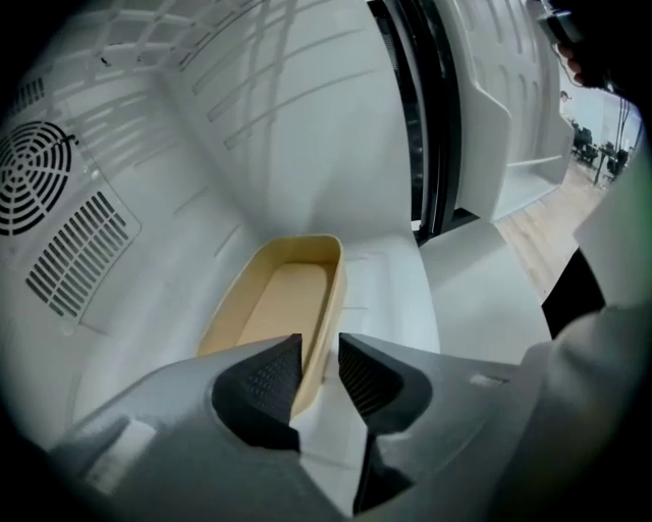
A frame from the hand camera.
Is it the case that the spot at 268,223 lies farther from the camera than the spot at 199,228?
A: Yes
B: No
A
Check whether the distance from the camera to the spot at 321,185 is below 9.3 cm.
A: Yes
B: No
B
does the camera sit more than 8 cm from the spot at 294,282
A: No
B: Yes
B
Depth estimate for the spot at 261,164, please.
A: 60.3 cm
B: 15.3 cm
C: 30.4 cm
B
Kindly provide the distance between the spot at 321,185 and the spot at 199,228.
A: 21.2 cm
B: 14.3 cm
B
What is the depth value of the spot at 235,304?
A: 15.0 cm
B: 62.3 cm
C: 30.5 cm
A
Give me the range from the camera to the spot at 462,318.
A: 31.9 cm
B: 14.5 cm
C: 6.6 cm
B
